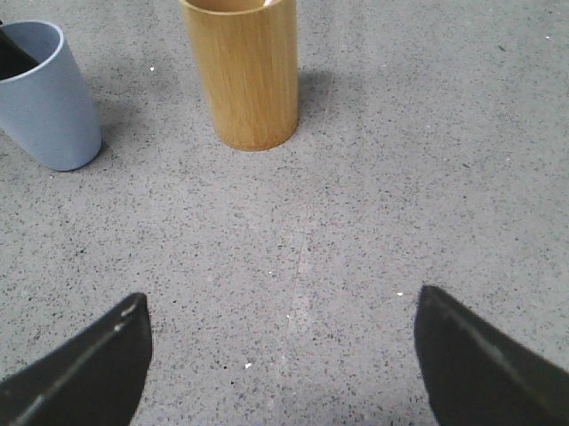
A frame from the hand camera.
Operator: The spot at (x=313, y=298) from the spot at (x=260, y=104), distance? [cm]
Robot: about 15.5 cm
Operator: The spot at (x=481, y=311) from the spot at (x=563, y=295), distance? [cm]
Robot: about 5.7 cm
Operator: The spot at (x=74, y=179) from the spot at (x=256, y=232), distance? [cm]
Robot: about 16.9 cm
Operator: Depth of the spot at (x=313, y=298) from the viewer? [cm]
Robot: about 30.2 cm
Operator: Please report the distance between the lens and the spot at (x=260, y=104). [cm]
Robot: about 34.6 cm
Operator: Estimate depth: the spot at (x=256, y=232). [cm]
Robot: about 33.6 cm
